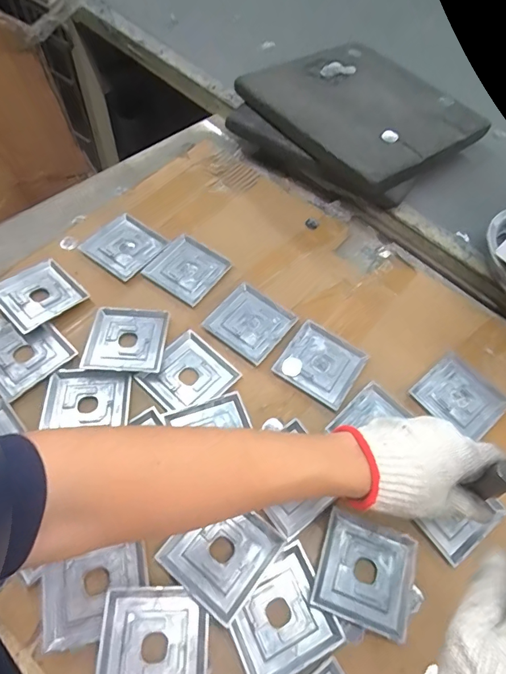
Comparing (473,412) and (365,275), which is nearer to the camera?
(473,412)

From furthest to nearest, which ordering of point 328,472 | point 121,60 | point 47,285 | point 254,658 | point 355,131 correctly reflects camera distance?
point 121,60 > point 355,131 > point 47,285 > point 254,658 > point 328,472

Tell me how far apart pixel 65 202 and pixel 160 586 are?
1.697ft

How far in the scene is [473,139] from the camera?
695mm

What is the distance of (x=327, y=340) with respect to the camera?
21.64 inches

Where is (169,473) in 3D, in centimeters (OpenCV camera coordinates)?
(-5.0, 8.2, 26.3)

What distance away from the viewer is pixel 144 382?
50.7 cm

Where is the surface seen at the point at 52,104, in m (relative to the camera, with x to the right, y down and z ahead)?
(-0.315, -0.365, 0.688)

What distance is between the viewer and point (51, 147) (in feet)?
2.44

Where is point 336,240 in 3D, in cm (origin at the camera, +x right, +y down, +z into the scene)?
(12.2, -14.1, 64.0)

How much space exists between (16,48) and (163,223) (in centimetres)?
31.2

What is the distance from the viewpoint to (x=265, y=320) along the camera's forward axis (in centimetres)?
55.8

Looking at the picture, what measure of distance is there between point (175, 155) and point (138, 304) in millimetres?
280

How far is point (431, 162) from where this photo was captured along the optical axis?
644 mm

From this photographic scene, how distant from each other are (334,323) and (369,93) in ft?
1.32

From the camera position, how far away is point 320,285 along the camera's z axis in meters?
0.60

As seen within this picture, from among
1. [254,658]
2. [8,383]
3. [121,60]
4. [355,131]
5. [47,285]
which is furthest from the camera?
[121,60]

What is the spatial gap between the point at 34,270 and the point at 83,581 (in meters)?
0.37

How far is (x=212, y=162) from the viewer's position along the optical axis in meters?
0.70

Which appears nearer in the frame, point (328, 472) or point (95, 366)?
point (328, 472)

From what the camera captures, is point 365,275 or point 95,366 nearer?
point 95,366

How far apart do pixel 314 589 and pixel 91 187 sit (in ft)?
1.96

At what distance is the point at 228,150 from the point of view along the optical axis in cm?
71.1
